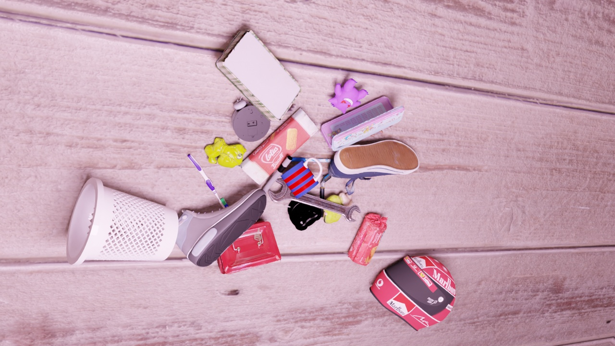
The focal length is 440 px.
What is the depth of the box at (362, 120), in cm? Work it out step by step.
Edges: (326, 142), (402, 106)
Actual size across the line of sight ≈ 22.2 cm
Apparent size = √((402 − 326)² + (142 − 106)²) = 84 px
Distance = focal length × actual size ÷ apparent size = 440 × 22.2 ÷ 84 = 116.3 cm
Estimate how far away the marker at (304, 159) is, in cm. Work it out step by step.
Edges: (287, 157), (332, 160)
Actual size across the line of sight ≈ 12.4 cm
Apparent size = √((332 − 287)² + (160 − 157)²) = 45 px
Distance = focal length × actual size ÷ apparent size = 440 × 12.4 ÷ 45 = 121.2 cm
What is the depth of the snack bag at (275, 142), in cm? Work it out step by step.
Edges: (249, 176), (309, 117)
Actual size across the line of sight ≈ 22.3 cm
Apparent size = √((309 − 249)² + (176 − 117)²) = 84 px
Distance = focal length × actual size ÷ apparent size = 440 × 22.3 ÷ 84 = 116.8 cm
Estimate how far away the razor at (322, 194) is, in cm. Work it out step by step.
Edges: (330, 175), (322, 216)
Actual size across the line of sight ≈ 12.2 cm
Apparent size = √((330 − 322)² + (216 − 175)²) = 42 px
Distance = focal length × actual size ÷ apparent size = 440 × 12.2 ÷ 42 = 127.8 cm
